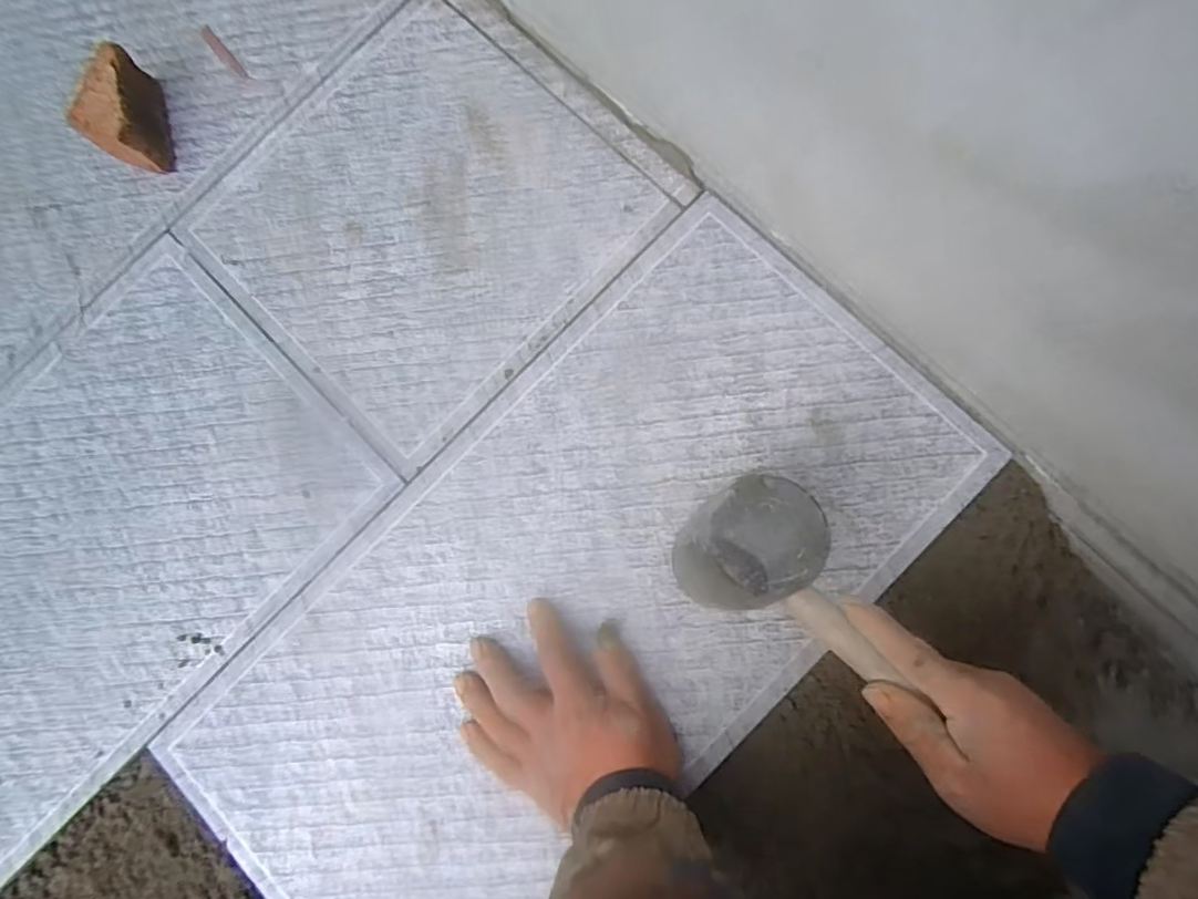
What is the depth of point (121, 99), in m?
0.509
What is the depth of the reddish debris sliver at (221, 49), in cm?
57.0
